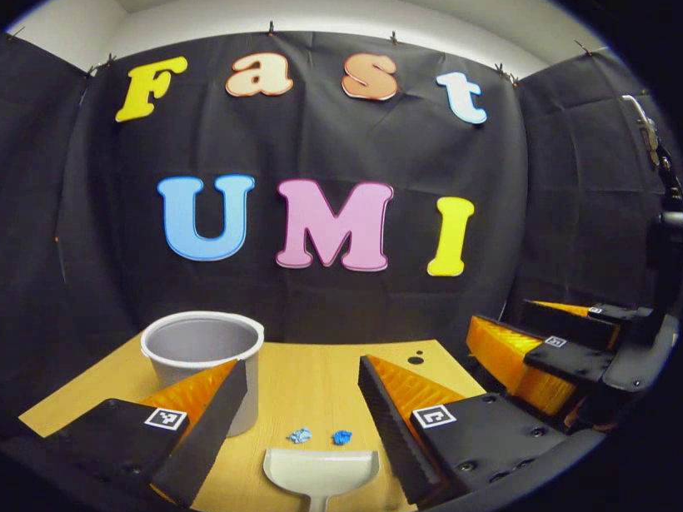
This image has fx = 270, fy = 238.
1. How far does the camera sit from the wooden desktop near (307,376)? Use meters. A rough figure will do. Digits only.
0.63
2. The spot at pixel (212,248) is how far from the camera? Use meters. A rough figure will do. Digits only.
0.72
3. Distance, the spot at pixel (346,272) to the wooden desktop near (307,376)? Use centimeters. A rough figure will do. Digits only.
36
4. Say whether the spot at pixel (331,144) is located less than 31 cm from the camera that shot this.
No.
